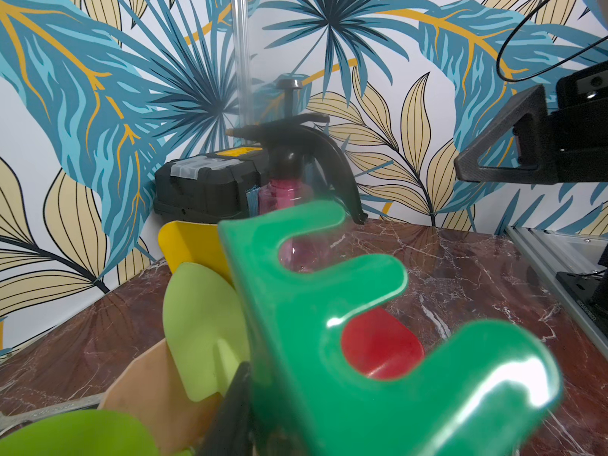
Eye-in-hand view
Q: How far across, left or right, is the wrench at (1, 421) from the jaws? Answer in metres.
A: 0.284 meters left
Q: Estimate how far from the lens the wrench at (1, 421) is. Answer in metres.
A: ~0.261 meters
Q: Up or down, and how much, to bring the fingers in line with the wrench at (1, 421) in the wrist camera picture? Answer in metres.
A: 0.197 meters down
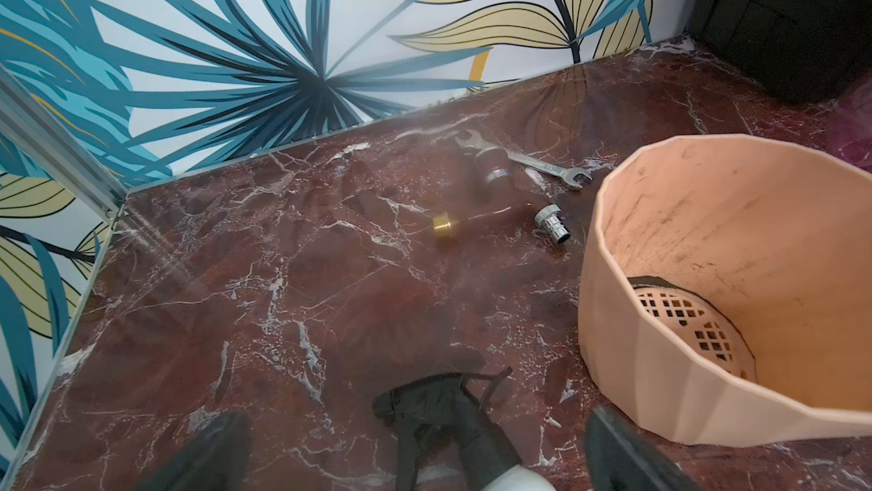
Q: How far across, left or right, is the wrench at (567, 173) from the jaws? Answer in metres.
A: 0.153 meters right
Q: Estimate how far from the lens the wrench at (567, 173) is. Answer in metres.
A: ~0.352 meters
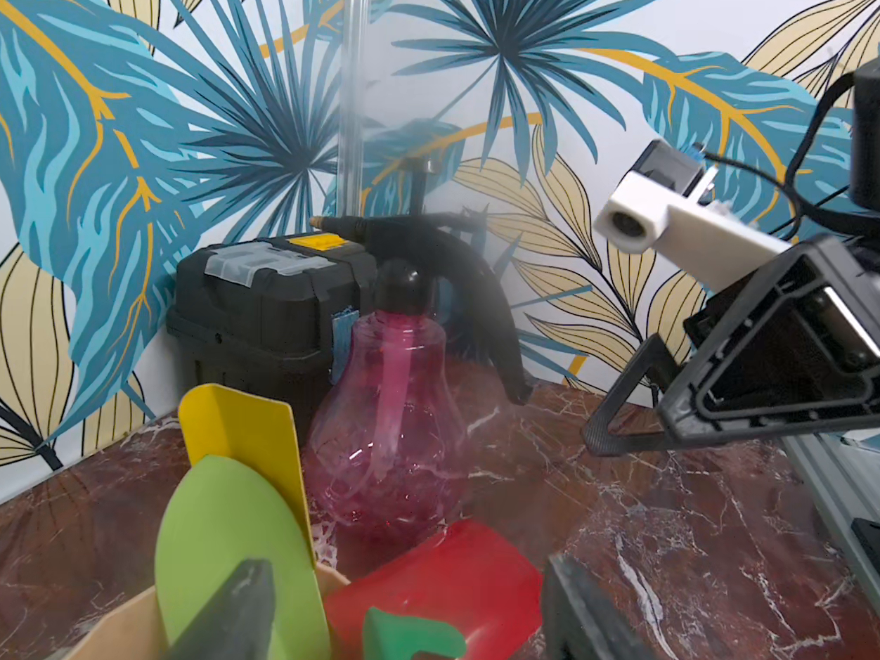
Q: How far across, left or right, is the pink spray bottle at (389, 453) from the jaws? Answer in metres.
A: 0.013 meters left
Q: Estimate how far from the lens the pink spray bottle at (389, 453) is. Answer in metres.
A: ~0.405 meters
